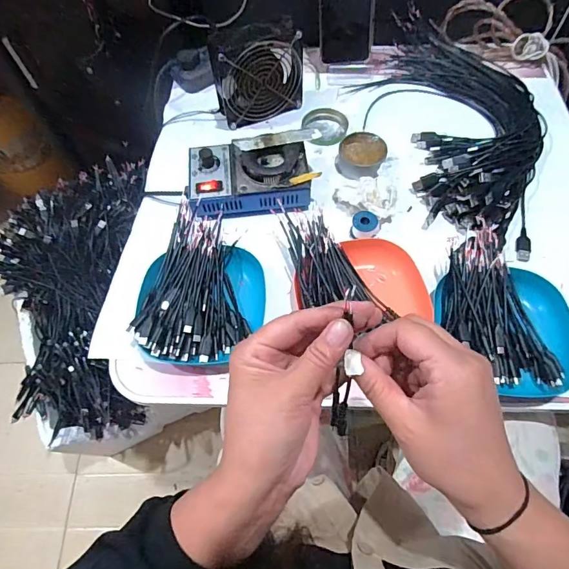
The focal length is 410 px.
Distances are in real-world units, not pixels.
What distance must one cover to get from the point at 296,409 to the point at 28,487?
90.2 centimetres

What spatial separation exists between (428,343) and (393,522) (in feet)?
0.70

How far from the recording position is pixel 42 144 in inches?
44.22

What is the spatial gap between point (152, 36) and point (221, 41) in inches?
8.30

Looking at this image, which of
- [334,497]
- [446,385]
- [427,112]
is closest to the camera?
[446,385]

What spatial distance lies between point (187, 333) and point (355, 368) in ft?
0.71

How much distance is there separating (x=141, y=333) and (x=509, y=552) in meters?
0.35

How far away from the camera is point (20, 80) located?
779mm

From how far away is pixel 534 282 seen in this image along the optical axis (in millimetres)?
447

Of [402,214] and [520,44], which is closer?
[402,214]

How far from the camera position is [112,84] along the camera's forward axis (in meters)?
0.70

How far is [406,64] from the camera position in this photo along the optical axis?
0.64 metres

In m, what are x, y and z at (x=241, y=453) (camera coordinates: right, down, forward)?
(-0.025, 0.100, 0.244)

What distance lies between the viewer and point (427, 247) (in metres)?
0.50

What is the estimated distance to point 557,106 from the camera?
605 mm

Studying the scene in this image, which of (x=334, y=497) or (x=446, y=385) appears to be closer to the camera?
(x=446, y=385)

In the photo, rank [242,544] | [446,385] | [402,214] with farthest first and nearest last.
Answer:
[402,214], [242,544], [446,385]

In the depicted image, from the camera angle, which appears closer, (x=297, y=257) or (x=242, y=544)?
(x=242, y=544)

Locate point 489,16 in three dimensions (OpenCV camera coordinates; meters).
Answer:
(0.310, -0.404, 0.625)

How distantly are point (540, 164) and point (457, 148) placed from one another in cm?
11.4

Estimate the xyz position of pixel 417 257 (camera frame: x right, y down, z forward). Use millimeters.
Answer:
(161, -33, 499)

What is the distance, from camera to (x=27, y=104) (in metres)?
0.83

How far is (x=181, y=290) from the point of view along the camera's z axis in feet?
1.47
